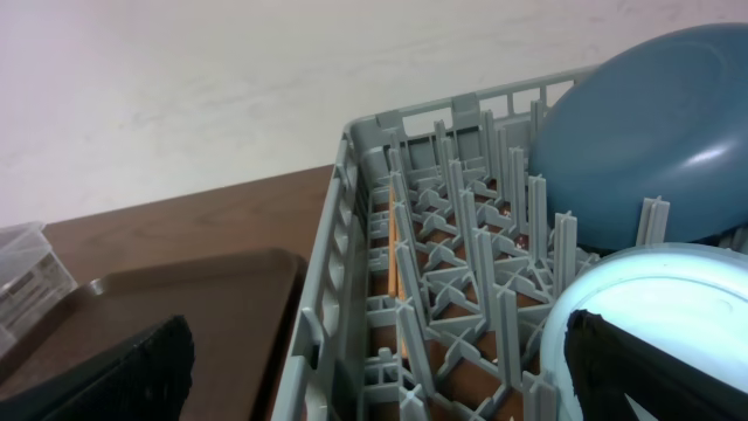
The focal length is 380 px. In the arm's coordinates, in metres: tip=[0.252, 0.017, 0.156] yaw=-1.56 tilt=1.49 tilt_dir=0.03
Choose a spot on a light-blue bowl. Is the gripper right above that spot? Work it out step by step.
Light-blue bowl: pixel (666, 305)
Going straight down, the gripper lands: below the image
Gap right in the image ~ 0.104 m
Gap up in the image ~ 0.045 m
Image right, in the arm's axes = (cos(yaw), sin(yaw)) = (cos(-1.56), sin(-1.56)) = (0.011, -1.000)
Image up, in the arm's axes = (-sin(yaw), cos(yaw)) = (1.000, 0.011)
Move = gap right * image right + gap up * image up = 0.104 * (0.011, -1.000) + 0.045 * (1.000, 0.011) = (0.046, -0.104) m
New position = tip + move = (0.252, 0.017) + (0.046, -0.104) = (0.298, -0.087) m
Length of the move = sqrt(0.046**2 + (-0.104)**2) = 0.114 m
Lined up (within 0.02 m)? 0.114 >= 0.02, so no
